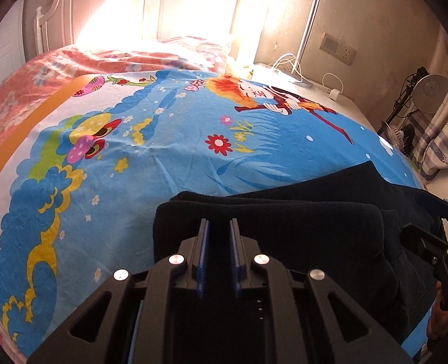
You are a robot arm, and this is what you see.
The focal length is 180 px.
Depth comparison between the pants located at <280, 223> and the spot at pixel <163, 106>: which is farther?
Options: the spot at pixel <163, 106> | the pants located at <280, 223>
the spot at pixel <163, 106>
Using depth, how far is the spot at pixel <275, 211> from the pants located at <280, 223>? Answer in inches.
0.4 inches
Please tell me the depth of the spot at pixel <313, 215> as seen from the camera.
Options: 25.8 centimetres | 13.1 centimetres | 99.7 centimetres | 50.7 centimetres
13.1 centimetres
